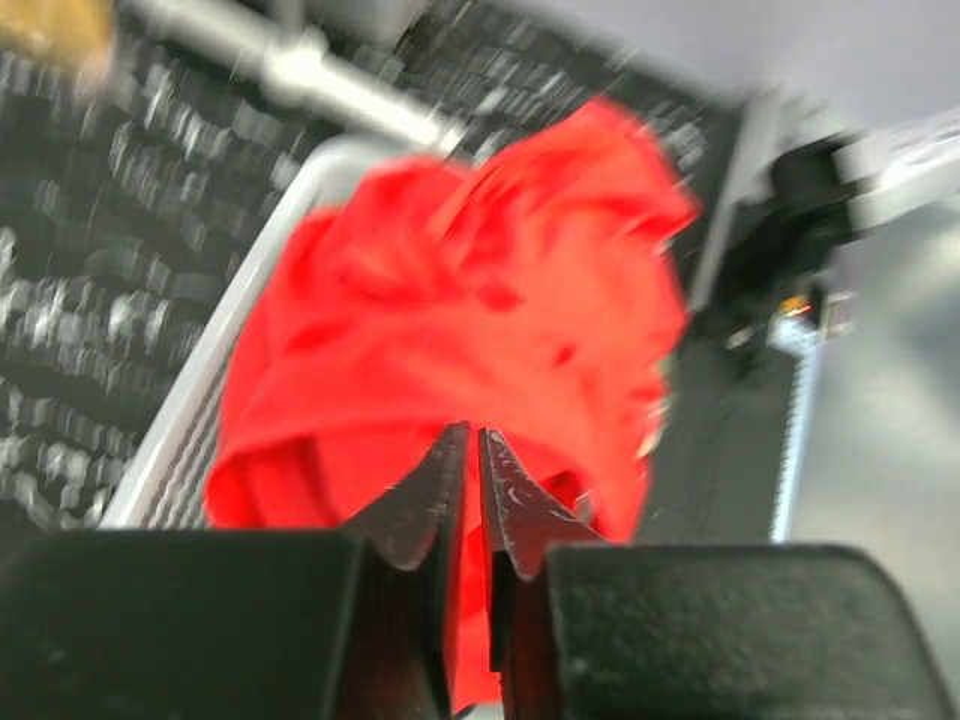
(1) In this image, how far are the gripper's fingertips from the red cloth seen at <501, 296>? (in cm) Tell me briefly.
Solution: Approximately 12.0 centimetres.
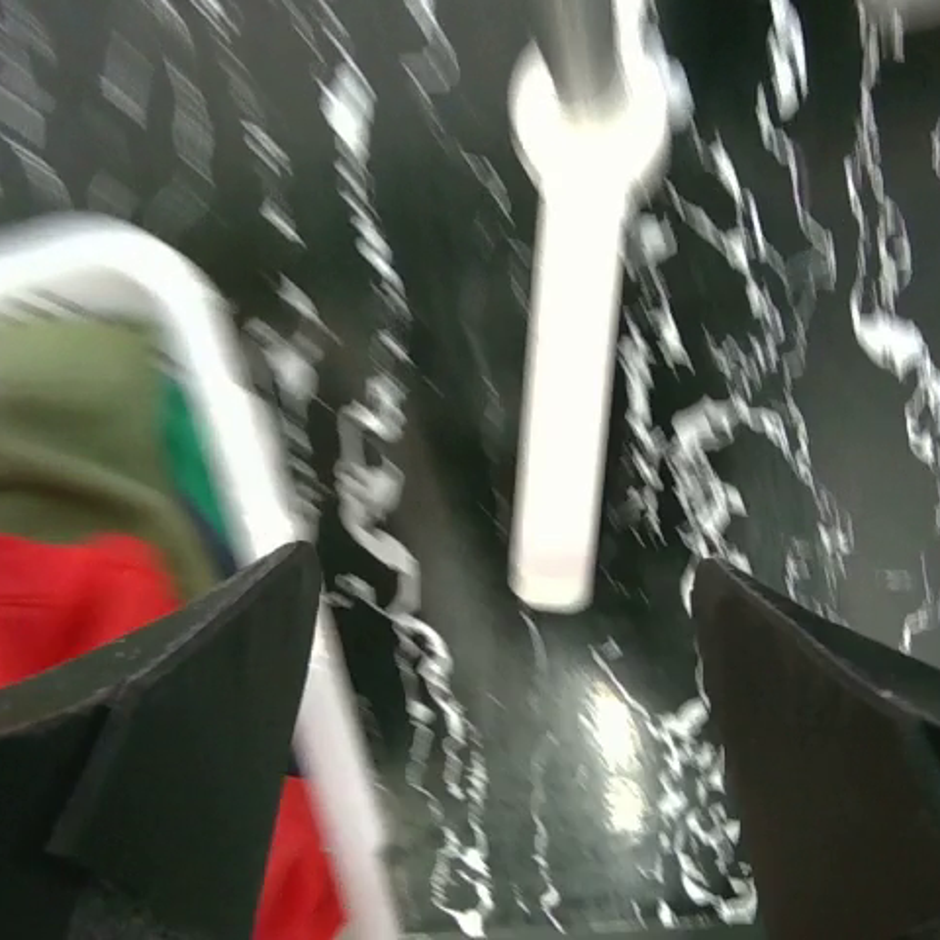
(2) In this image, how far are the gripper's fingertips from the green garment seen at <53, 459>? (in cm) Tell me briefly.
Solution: Approximately 17.2 centimetres.
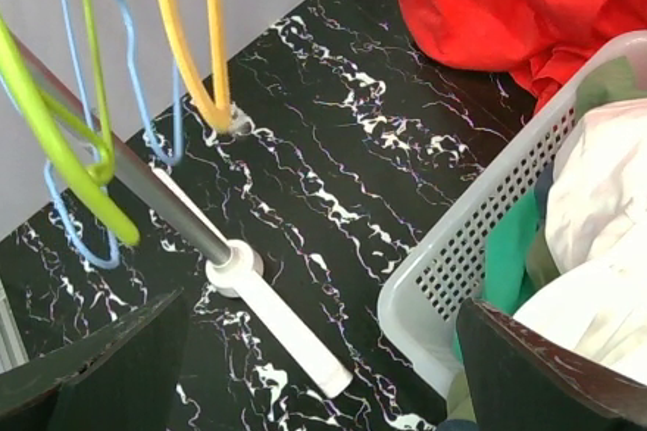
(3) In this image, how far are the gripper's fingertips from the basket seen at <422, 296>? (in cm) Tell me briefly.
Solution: Approximately 34.4 centimetres.
